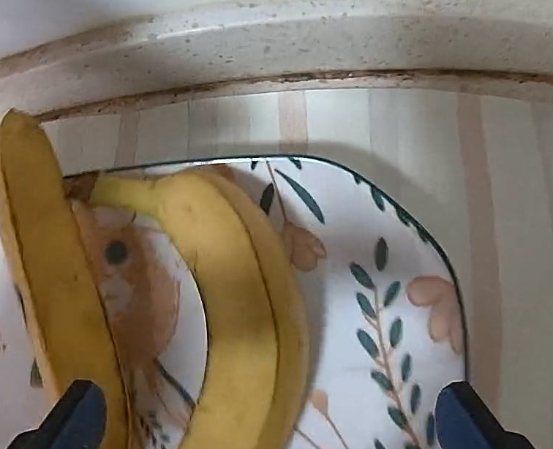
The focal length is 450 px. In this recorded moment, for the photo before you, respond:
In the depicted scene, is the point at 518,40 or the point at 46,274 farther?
the point at 518,40

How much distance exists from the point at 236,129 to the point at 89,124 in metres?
0.084

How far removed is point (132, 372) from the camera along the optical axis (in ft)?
0.596

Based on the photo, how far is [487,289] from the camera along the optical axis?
173mm

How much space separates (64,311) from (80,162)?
9.8 centimetres

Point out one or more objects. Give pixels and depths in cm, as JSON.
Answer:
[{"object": "floral plate", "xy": [418, 351], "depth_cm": 15.5}]

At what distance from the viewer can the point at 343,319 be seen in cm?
17.3

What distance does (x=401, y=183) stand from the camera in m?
0.190

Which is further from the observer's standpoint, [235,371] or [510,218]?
[510,218]

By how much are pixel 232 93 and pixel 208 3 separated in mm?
49

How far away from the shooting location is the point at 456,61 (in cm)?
19.2

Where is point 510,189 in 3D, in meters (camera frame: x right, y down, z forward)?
(0.104, -0.017, 0.182)

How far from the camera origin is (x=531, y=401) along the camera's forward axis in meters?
0.158

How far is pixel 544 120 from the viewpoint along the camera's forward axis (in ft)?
0.613

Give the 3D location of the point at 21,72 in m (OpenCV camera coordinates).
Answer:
(-0.128, -0.080, 0.193)

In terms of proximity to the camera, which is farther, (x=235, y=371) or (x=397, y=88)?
(x=397, y=88)

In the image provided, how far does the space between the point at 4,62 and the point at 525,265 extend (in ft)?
0.891

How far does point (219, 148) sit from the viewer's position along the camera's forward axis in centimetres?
20.7
